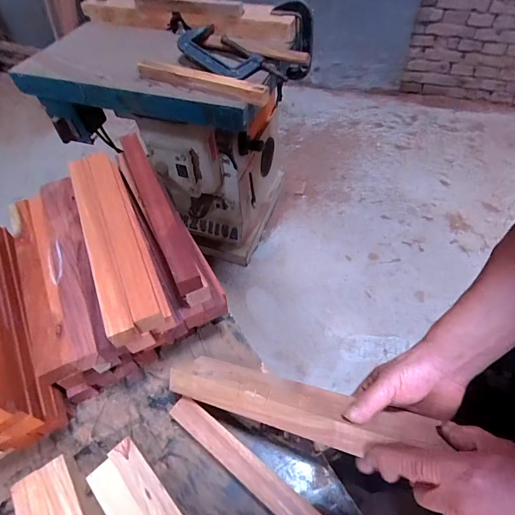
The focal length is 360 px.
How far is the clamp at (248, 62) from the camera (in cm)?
84.2
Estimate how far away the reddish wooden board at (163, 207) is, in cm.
51.7
